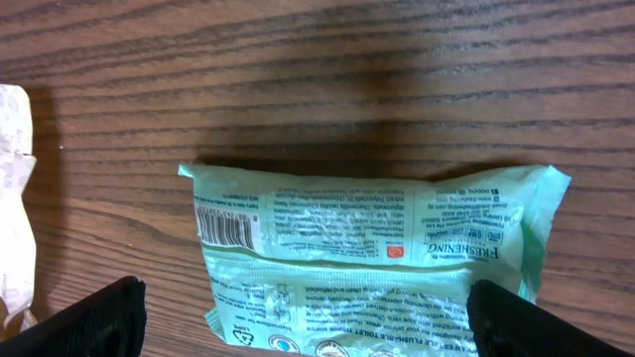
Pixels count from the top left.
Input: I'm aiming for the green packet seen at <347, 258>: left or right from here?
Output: Right.
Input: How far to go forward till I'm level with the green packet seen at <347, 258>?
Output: 1.4 cm.
